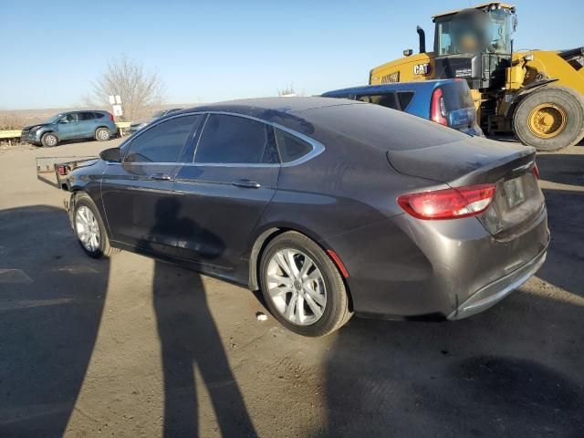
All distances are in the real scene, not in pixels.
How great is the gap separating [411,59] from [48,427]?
11.8 metres

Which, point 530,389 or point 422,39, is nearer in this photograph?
point 530,389

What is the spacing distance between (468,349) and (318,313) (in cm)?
99

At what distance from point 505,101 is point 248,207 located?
993 centimetres

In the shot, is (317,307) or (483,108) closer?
(317,307)

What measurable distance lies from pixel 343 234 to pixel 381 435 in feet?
3.68

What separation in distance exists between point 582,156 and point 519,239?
849 cm

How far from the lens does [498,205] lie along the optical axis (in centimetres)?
270

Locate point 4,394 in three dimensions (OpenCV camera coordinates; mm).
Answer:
(-1750, 1068, 2775)

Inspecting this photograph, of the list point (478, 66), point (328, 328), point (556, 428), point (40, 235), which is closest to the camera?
point (556, 428)

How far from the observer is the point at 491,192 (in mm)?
2648

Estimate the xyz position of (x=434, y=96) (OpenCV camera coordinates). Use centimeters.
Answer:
(205, -176, 656)

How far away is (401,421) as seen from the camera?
2344 millimetres

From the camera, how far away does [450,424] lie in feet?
7.51

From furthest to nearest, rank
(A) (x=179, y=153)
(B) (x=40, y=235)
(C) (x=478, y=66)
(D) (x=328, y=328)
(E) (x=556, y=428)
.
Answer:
1. (C) (x=478, y=66)
2. (B) (x=40, y=235)
3. (A) (x=179, y=153)
4. (D) (x=328, y=328)
5. (E) (x=556, y=428)

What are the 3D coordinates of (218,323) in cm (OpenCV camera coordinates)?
(-56, 80, 350)

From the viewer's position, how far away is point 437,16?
37.6 ft

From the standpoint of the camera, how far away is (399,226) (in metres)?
2.59

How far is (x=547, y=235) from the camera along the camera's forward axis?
126 inches

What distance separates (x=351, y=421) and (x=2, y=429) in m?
1.88

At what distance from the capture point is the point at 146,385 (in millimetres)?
2795

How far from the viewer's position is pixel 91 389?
2.79 meters

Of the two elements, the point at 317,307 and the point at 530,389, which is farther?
the point at 317,307
